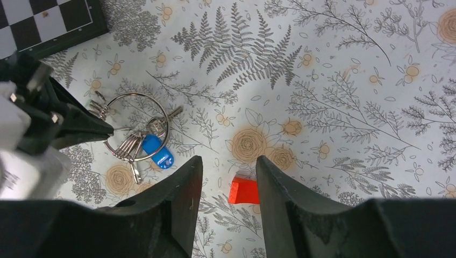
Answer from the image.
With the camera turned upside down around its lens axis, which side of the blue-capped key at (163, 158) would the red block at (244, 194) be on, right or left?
left
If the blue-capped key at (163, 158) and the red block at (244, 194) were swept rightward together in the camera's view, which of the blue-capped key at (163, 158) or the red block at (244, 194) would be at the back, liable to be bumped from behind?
the blue-capped key
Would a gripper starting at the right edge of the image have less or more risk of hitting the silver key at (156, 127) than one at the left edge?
less
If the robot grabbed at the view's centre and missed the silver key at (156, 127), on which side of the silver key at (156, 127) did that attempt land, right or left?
right
